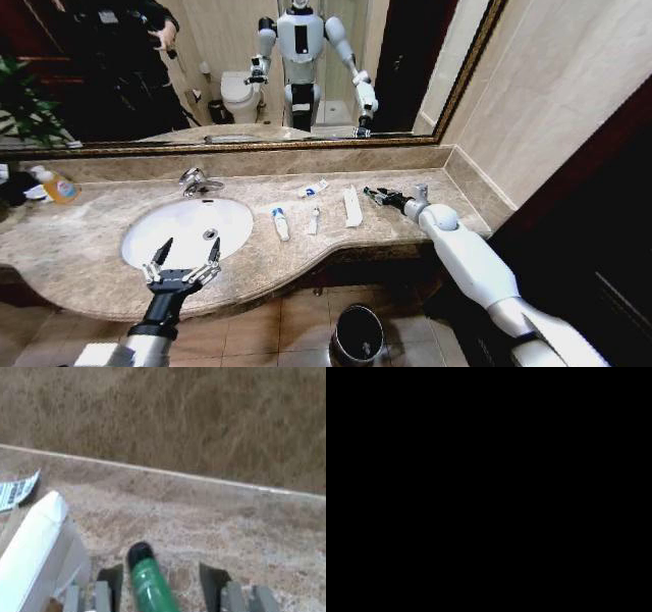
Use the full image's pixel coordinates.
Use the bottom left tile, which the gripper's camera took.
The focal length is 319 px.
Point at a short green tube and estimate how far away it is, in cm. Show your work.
Location: (150, 586)
Edge pixels: (133, 590), (164, 576)
Apparent size = √((164 - 133)² + (590 - 576)²) = 34 px
Physical size ≈ 2.5 cm
Depth = focal length · physical size / apparent size = 319 · 2.5 / 34 = 23.5 cm
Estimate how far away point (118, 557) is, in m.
0.286
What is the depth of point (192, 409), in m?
0.346
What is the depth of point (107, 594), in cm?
14.9
